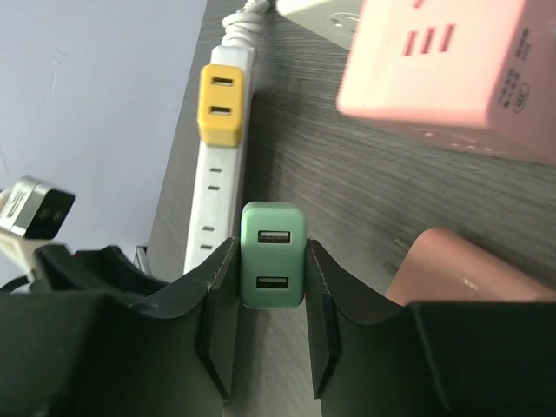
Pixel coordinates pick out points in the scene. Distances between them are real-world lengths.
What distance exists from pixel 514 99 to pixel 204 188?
0.189 metres

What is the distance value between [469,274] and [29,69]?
58.4cm

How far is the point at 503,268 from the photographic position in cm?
11.1

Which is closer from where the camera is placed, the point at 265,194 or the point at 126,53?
the point at 265,194

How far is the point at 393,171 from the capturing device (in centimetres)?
17.7

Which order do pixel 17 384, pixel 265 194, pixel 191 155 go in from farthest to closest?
pixel 191 155, pixel 265 194, pixel 17 384

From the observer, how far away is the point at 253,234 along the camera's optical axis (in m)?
0.130

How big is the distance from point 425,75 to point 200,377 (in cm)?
10.0

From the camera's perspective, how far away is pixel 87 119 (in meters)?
0.524

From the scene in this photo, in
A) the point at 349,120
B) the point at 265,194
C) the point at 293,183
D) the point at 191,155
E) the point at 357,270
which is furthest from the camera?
the point at 191,155

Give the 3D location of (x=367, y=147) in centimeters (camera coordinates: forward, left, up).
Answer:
(19.4, -5.0, 3.5)

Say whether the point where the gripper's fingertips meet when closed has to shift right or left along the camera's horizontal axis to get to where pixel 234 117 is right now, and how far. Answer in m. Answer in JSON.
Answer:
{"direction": "left", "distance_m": 0.023}

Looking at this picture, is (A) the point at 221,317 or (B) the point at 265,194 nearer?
(A) the point at 221,317

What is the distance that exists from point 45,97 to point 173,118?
183mm

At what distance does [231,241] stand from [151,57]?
496 mm

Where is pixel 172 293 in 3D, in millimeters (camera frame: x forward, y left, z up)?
(86, 27, -22)

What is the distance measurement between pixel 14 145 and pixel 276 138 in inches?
17.52

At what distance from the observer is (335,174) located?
21.3cm

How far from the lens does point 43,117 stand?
1.631 ft

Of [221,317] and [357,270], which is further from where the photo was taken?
[357,270]

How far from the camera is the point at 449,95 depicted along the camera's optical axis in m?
0.089

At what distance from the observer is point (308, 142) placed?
24.1 centimetres

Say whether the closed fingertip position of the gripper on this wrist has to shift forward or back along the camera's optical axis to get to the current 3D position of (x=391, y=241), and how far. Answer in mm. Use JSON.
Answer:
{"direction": "forward", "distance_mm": 23}

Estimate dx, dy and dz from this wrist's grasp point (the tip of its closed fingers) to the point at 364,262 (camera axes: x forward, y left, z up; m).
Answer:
(0.036, -0.049, -0.012)

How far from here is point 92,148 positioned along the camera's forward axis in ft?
1.786

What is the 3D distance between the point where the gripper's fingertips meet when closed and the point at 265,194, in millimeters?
136

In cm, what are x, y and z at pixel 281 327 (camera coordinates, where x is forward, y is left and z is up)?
(24.1, -0.1, -8.4)
